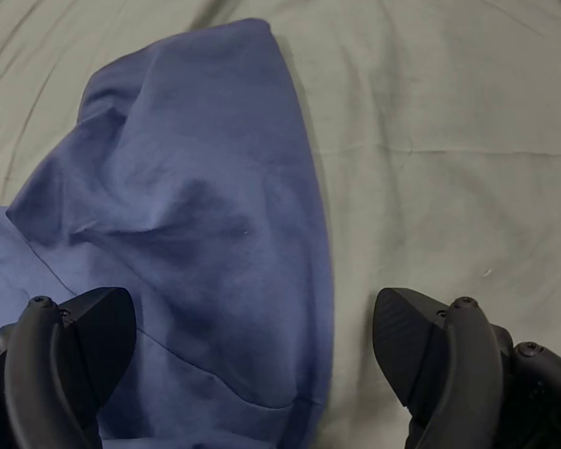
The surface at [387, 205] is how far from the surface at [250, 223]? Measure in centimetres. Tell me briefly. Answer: The direct distance between the surface at [250, 223] and the surface at [387, 205] works out to 7.9cm.
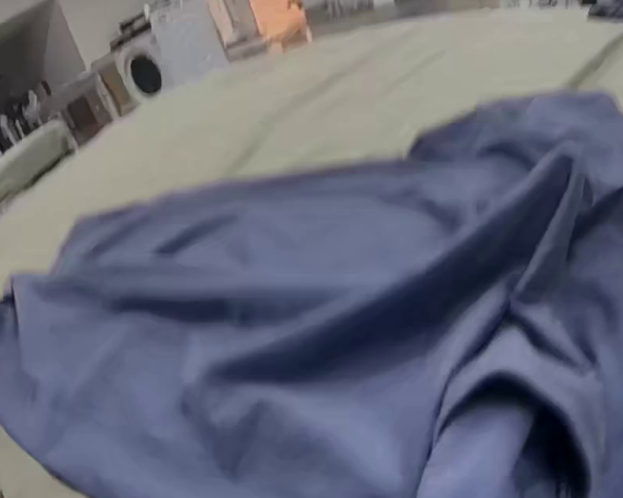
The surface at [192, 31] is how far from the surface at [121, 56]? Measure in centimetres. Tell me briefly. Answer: The direct distance between the surface at [121, 56] and the surface at [192, 31] works out to 55.9cm.
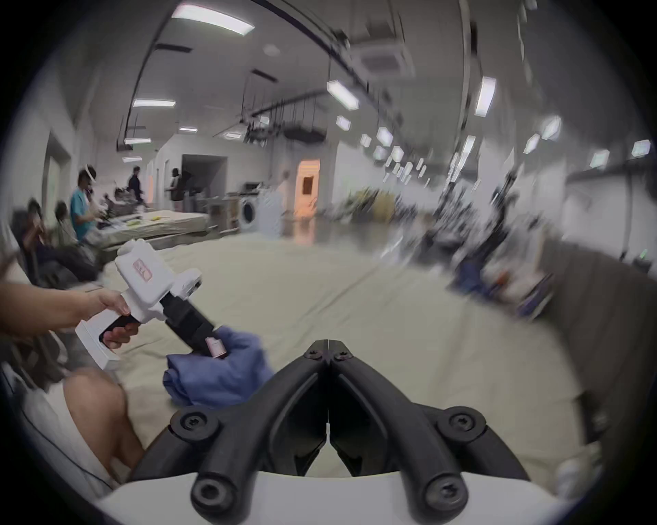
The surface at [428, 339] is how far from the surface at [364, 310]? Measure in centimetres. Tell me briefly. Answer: The direct distance between the surface at [364, 310] and the surface at [428, 339] works out to 20.4cm.
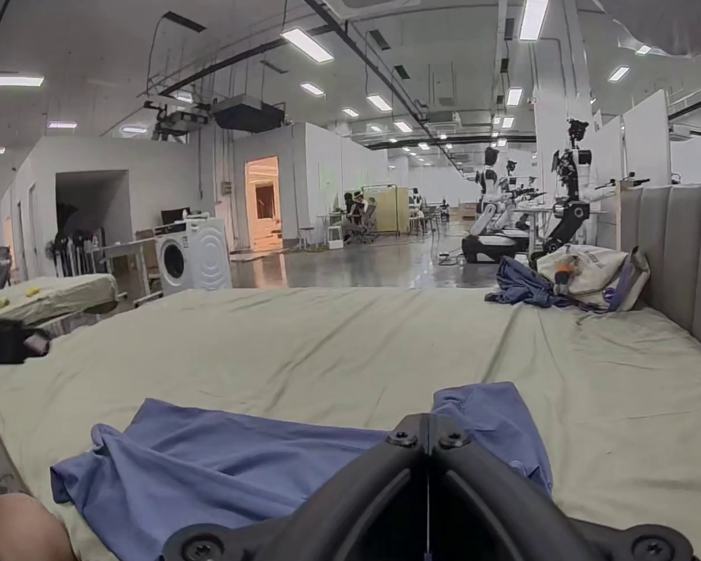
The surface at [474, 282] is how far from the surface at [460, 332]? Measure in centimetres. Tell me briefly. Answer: The direct distance between the surface at [460, 332] and the surface at [474, 282] works out to 273.9cm.
